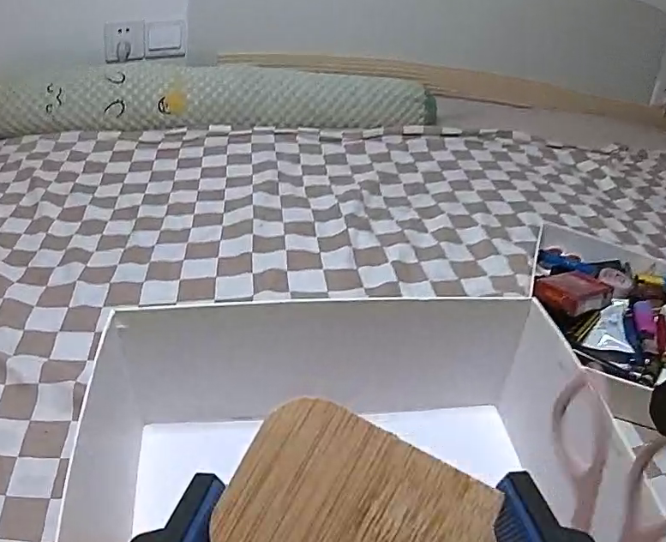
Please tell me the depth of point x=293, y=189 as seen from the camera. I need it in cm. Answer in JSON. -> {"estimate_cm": 74.5}
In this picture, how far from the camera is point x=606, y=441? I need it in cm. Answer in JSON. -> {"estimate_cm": 27.6}
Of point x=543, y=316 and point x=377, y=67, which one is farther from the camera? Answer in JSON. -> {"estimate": "point x=377, y=67"}
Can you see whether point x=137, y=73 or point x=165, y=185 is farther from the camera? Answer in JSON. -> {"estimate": "point x=137, y=73"}
